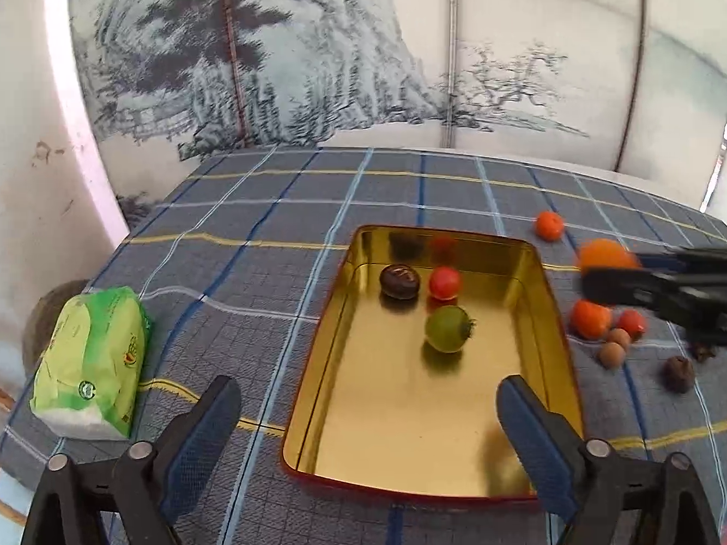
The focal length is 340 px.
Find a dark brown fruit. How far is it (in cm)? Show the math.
Location: (399, 282)
Opposite edges: (379, 279), (420, 285)
Apparent span = √((420 − 379)² + (285 − 279)²) = 41 px
True span ≈ 3.7 cm
Depth = focal length × true span ÷ apparent span = 340 × 3.7 ÷ 41 = 30.7 cm
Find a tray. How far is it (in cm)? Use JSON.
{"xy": [398, 433], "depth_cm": 21.6}
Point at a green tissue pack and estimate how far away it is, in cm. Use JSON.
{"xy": [94, 368], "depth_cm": 19.0}
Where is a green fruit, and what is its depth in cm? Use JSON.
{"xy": [447, 328], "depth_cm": 24.7}
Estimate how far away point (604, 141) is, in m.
0.67
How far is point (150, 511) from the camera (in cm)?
4.6
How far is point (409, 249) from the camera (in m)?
0.33
